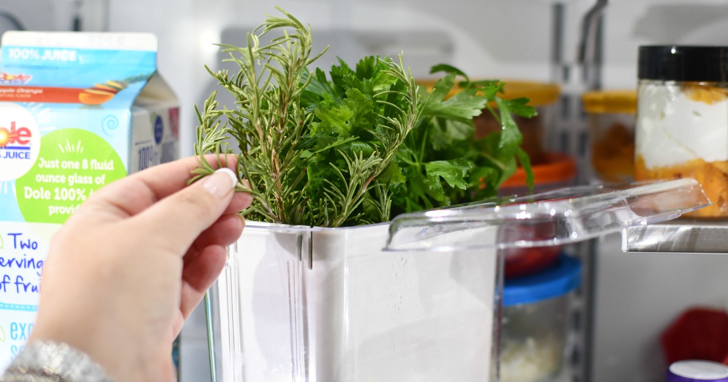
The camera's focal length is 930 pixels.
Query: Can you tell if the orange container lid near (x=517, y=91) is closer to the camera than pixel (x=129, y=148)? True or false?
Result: False.
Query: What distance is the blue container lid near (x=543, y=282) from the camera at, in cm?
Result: About 65.5 cm.
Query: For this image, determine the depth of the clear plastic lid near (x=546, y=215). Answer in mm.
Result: About 467 mm.
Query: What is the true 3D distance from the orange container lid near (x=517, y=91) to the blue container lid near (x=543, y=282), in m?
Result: About 0.136 m.
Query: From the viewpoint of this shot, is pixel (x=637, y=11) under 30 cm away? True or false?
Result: False.
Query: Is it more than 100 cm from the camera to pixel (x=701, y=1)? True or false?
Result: False.
